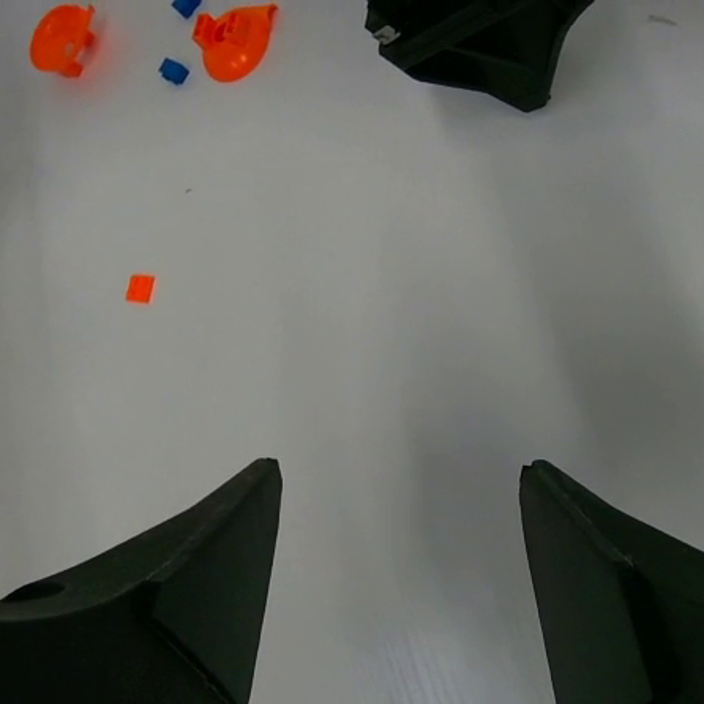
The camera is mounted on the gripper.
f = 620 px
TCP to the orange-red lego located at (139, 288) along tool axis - 200 mm
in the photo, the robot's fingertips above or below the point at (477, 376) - below
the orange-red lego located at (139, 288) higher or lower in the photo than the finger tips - higher
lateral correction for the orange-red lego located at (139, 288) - left
